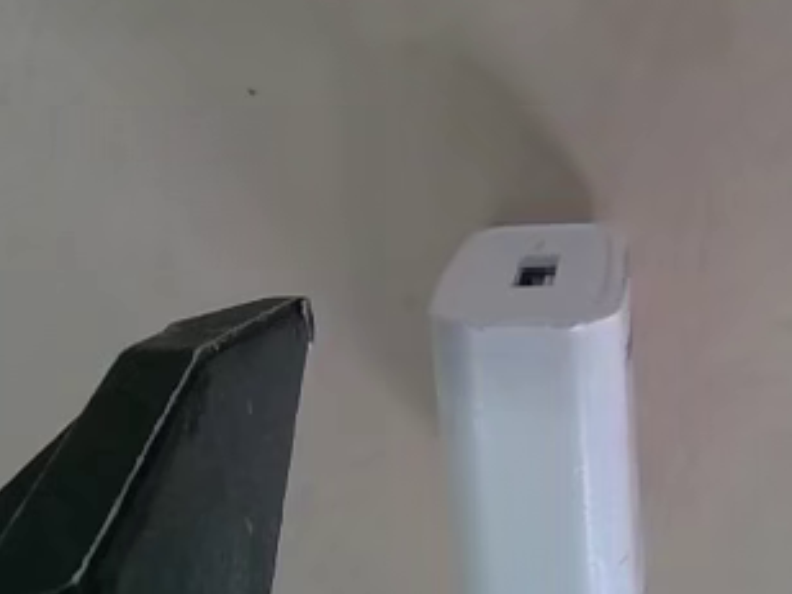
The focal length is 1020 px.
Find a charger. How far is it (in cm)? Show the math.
Location: (538, 433)
Edge pixels: (452, 460), (634, 452)
Span in the image = √((634 − 452)² + (460 − 452)²) = 182 px
Physical span ≈ 2.2 cm
Depth = focal length × physical span / span in the image = 1020 × 2.2 / 182 = 12.3 cm
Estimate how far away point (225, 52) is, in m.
0.143
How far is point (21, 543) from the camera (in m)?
0.062
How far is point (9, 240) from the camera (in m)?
0.155
